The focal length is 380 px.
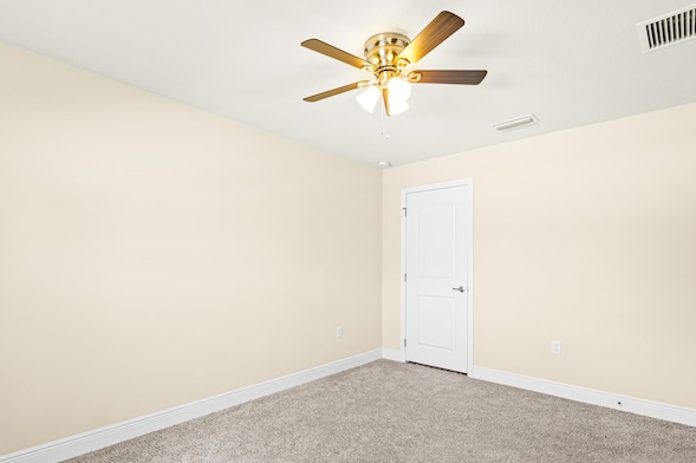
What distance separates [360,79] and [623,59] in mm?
1592

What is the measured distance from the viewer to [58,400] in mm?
2272

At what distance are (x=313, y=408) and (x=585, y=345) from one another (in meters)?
2.43

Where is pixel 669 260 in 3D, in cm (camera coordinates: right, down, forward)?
(253, 23, 303)

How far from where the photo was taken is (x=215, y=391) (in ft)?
10.1

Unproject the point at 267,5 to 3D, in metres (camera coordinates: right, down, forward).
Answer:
(-0.39, -1.09, 1.83)

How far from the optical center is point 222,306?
124 inches

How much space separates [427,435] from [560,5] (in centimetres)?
270

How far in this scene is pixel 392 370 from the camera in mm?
4231

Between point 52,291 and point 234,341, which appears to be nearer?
point 52,291

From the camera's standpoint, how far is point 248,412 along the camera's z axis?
3019mm

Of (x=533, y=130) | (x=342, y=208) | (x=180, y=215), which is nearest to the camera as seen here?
(x=180, y=215)

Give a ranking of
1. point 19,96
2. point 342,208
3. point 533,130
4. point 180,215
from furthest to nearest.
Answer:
point 342,208 > point 533,130 > point 180,215 > point 19,96

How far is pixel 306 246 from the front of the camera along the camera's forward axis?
392cm

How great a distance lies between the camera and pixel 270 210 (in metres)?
3.57

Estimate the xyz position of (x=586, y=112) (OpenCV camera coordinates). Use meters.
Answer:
(1.94, -0.97, 3.12)

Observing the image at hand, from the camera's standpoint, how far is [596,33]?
206 centimetres

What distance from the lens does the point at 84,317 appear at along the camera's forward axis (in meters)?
2.39

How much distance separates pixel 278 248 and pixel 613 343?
9.99 ft

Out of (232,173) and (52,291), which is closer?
(52,291)

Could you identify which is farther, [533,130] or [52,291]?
[533,130]

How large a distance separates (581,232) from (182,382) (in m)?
3.61

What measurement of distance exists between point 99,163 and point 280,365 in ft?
7.49
